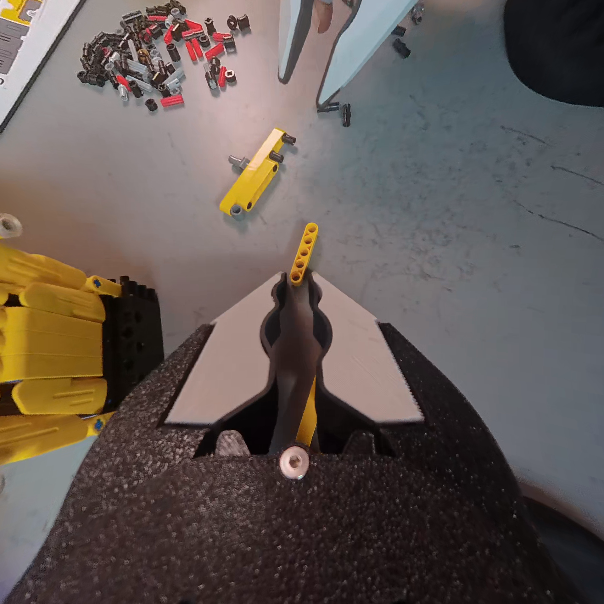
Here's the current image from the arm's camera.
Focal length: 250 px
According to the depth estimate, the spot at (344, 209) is 16 cm from the camera.
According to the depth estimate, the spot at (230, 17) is 20 cm from the camera.
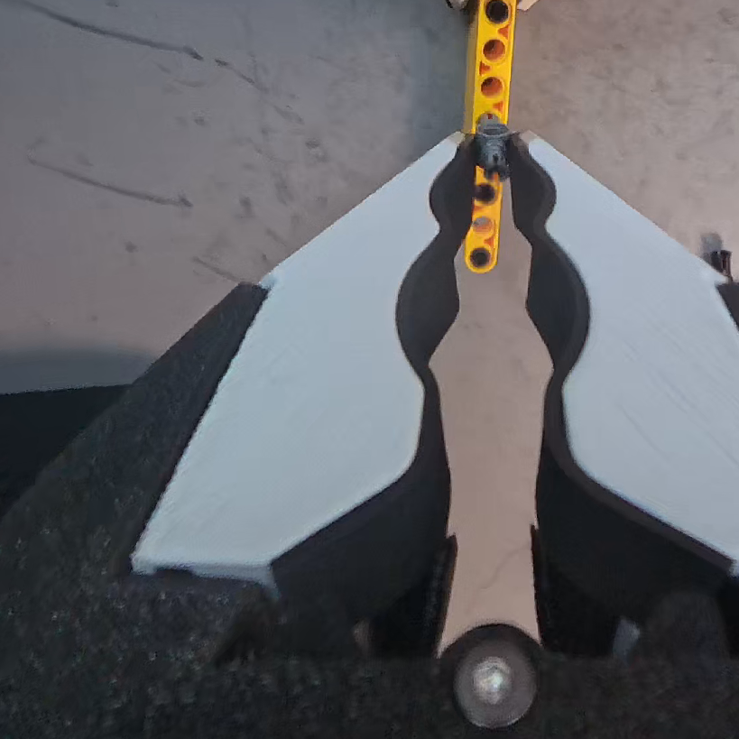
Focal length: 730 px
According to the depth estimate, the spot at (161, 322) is 21 cm from the camera.
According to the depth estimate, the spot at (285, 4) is 16 cm from the camera.
